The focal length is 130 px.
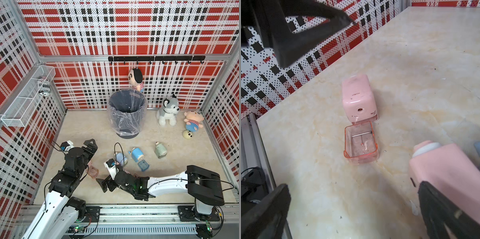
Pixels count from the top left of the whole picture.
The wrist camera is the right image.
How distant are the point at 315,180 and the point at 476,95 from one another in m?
0.331

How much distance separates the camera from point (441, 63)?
0.332m

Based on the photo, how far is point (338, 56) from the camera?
0.525m

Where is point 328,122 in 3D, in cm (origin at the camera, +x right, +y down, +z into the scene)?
(-7.7, 0.6, 31.0)

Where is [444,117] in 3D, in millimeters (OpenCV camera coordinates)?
(151, -4, 252)

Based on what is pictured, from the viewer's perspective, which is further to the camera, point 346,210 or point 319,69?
point 319,69

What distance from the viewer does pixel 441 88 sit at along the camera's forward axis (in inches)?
11.40

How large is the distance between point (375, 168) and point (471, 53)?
339 millimetres

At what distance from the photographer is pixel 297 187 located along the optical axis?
0.779 feet

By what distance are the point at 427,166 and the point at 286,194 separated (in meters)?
0.125

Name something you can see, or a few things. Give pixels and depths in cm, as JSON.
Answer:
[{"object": "pink pencil sharpener", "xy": [360, 99], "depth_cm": 21.8}]

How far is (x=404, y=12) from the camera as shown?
0.551 meters

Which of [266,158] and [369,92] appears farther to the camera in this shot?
[266,158]

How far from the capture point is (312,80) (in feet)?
1.406

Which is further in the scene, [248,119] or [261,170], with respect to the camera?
[248,119]

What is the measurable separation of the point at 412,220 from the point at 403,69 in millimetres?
301

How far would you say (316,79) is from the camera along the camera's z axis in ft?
1.394

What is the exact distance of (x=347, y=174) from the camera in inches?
9.12
